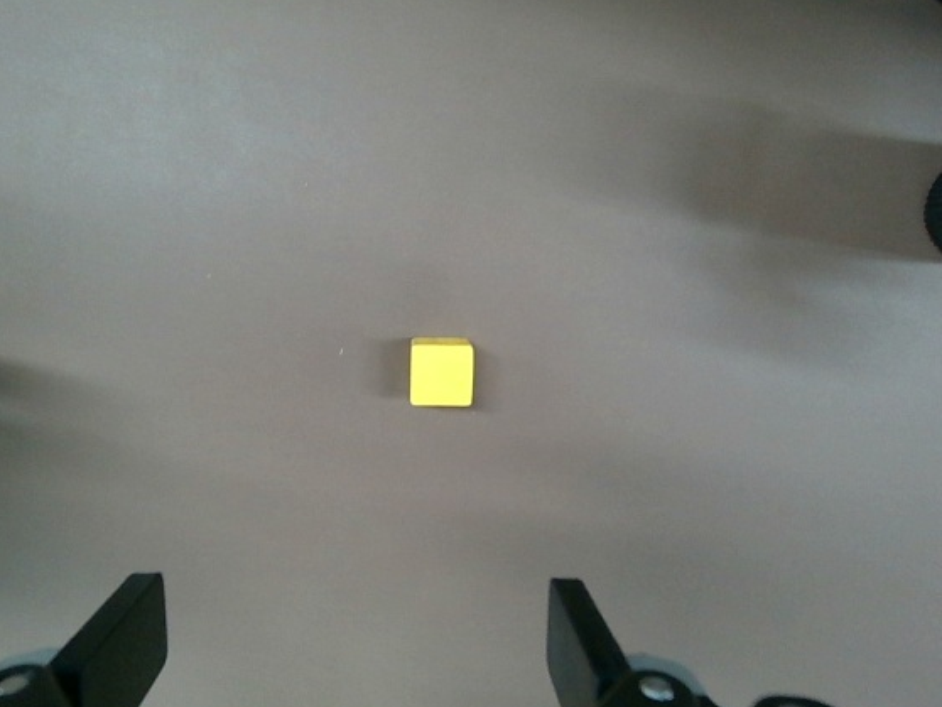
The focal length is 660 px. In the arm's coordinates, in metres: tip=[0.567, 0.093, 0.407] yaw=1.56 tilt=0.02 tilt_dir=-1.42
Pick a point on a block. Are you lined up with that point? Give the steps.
Block: pixel (444, 372)
Spot straight below the gripper: (398, 369)
Offset right in the picture ≈ 0.037 m
Offset up in the picture ≈ 0.004 m
Picture right, in the arm's axes = (cos(yaw), sin(yaw)) = (cos(1.56), sin(1.56)) = (0.011, 1.000)
Picture up, in the arm's axes = (-sin(yaw), cos(yaw)) = (-1.000, 0.011)
Move = offset right * picture right + offset up * picture up = 0.037 * (0.011, 1.000) + 0.004 * (-1.000, 0.011) = (-0.004, 0.037) m
Target = tip + move = (0.567, 0.093) + (-0.004, 0.037) = (0.563, 0.130) m
Distance to move = sqrt((-0.004)^2 + 0.037^2) = 0.037 m
Lined up (within 0.02 m)? 0.037 >= 0.02, so no
